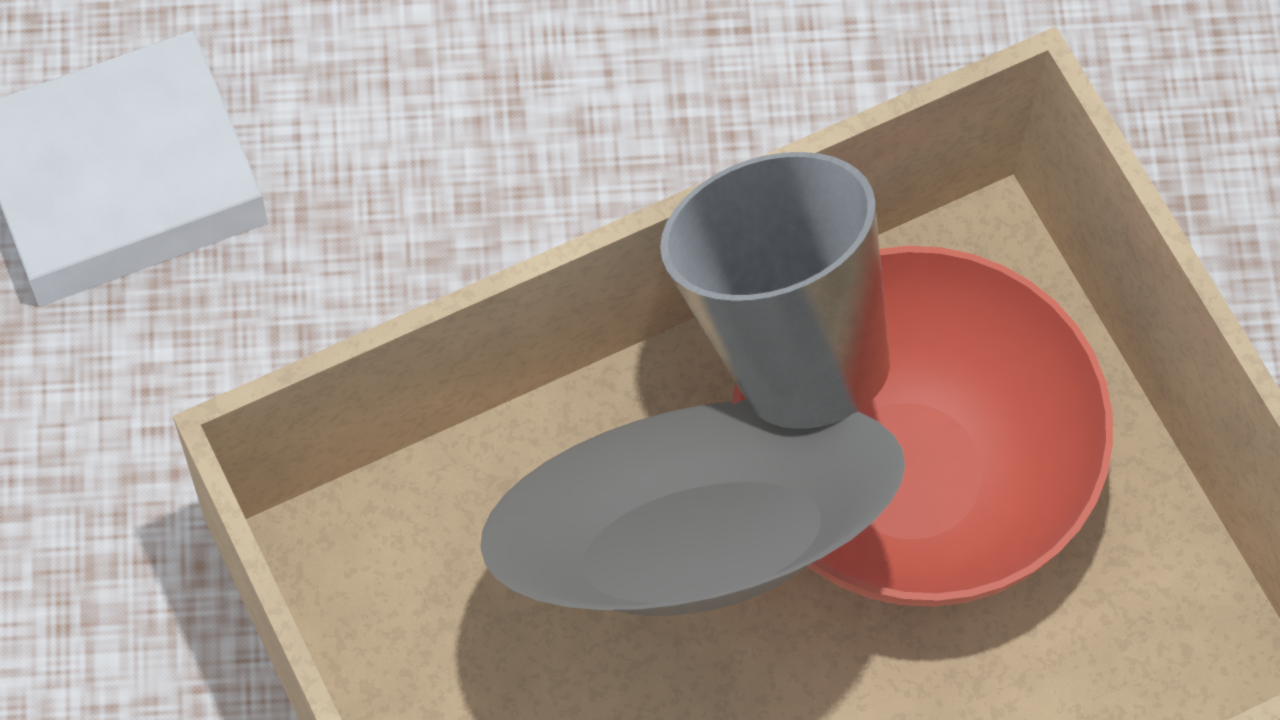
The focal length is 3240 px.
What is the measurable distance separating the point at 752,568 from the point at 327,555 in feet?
0.723

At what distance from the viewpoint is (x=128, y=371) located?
141.7 cm

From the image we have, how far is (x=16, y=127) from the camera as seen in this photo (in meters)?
1.429

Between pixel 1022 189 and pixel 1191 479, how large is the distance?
0.505 feet

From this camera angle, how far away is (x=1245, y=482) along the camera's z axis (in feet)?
4.422

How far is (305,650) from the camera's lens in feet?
4.078

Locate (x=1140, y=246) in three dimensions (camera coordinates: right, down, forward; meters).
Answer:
(0.208, -0.047, 1.346)

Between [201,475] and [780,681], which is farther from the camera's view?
[780,681]

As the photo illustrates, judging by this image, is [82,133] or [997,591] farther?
[82,133]

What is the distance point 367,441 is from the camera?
1375mm

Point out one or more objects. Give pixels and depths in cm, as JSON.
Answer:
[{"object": "box", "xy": [122, 168], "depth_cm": 142.3}, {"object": "plate", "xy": [689, 510], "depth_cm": 130.6}]

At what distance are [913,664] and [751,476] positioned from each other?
117 mm

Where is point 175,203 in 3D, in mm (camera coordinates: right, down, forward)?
(-203, -68, 1416)

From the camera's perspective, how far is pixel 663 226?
132.3 cm

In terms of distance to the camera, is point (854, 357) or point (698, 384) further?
point (698, 384)

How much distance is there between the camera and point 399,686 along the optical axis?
136.0cm

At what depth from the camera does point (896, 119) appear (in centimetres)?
133.9

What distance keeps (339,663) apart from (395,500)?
76 millimetres
